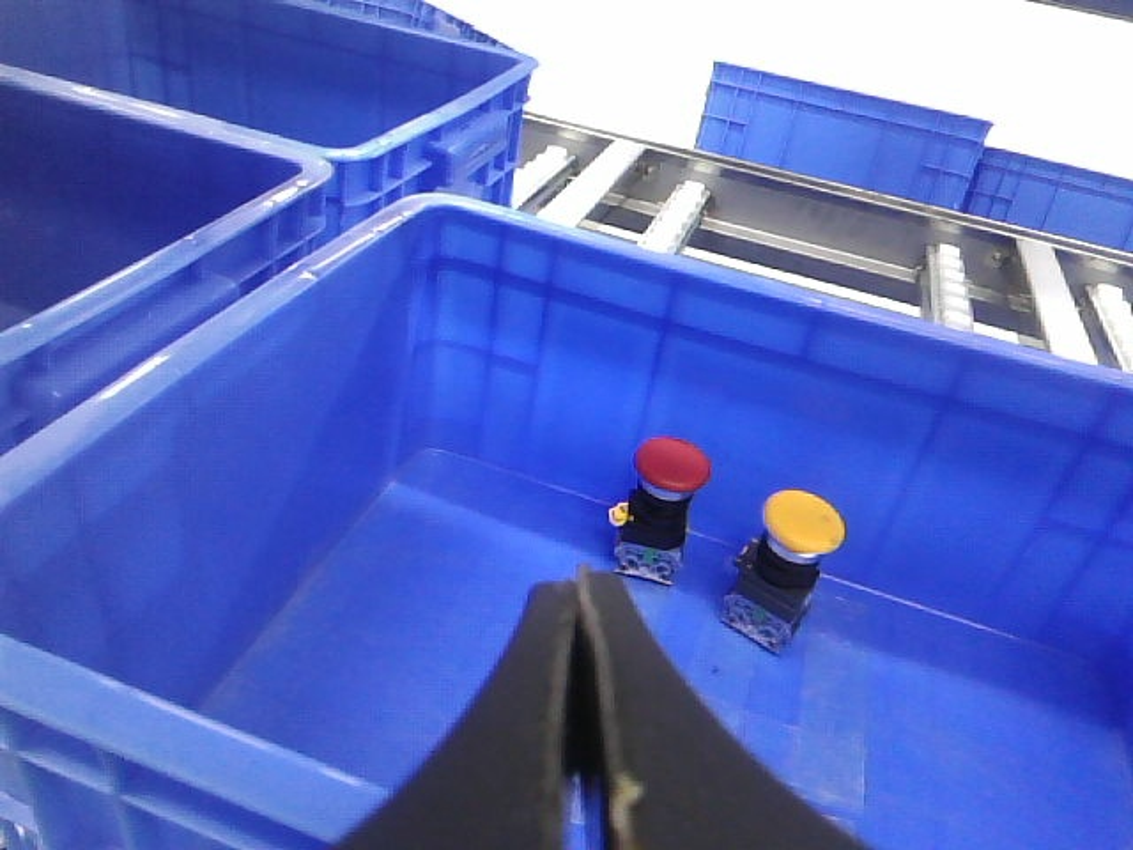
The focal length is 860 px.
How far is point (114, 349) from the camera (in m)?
0.33
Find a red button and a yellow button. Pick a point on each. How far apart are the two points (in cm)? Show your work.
Red button: at (666, 461), depth ~ 42.5 cm
Yellow button: at (801, 517), depth ~ 40.0 cm
Offset across the image ~ 6.4 cm
Depth offset = 42.5 - 40.0 = 2.5 cm
Distance = sqrt(offset across the image**2 + depth offset**2) = sqrt(6.4**2 + 2.5**2) = 6.9 cm
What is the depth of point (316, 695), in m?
0.37
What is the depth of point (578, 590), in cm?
10.8
